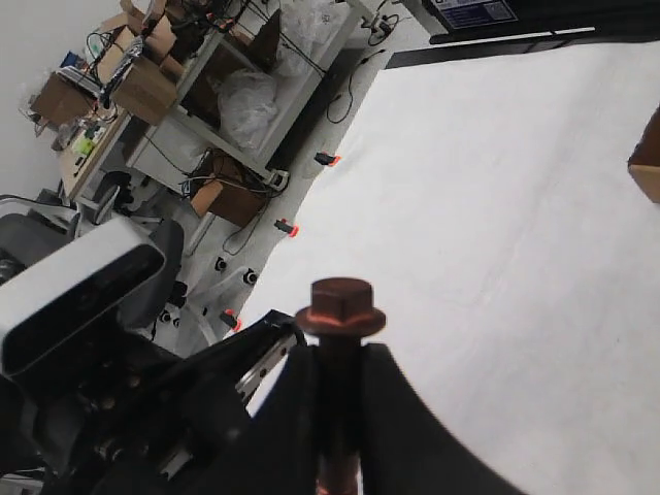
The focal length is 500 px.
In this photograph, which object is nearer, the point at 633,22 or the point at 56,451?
the point at 56,451

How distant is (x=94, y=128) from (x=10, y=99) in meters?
0.98

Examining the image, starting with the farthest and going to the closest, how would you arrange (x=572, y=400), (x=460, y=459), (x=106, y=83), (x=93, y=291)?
1. (x=106, y=83)
2. (x=572, y=400)
3. (x=93, y=291)
4. (x=460, y=459)

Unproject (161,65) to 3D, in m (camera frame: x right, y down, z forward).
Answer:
(-0.782, -0.721, 2.287)

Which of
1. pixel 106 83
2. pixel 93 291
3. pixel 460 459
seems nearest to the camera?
pixel 460 459

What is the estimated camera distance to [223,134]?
2.62 meters

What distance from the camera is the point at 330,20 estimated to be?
2.60 meters

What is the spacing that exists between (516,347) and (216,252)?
8.270ft

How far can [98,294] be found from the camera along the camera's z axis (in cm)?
17.0

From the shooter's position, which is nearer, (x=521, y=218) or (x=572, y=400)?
(x=572, y=400)

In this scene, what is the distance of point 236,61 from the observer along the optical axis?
2.82 meters

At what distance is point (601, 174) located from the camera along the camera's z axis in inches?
17.24

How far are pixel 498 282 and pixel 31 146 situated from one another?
12.985 feet

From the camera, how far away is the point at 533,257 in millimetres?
444

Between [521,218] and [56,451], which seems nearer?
[56,451]

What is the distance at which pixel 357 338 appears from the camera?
0.369 feet

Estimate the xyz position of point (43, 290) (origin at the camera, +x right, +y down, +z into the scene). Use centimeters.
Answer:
(-9.1, 2.0, 15.9)

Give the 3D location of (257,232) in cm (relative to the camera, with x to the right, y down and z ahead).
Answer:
(-40.2, 2.8, 257.3)

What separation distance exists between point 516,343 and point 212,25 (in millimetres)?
2237

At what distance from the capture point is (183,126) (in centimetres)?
255.1

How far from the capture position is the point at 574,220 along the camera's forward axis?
43.2 cm

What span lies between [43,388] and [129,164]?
8.531ft

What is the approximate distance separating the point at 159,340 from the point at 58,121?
1.80 meters
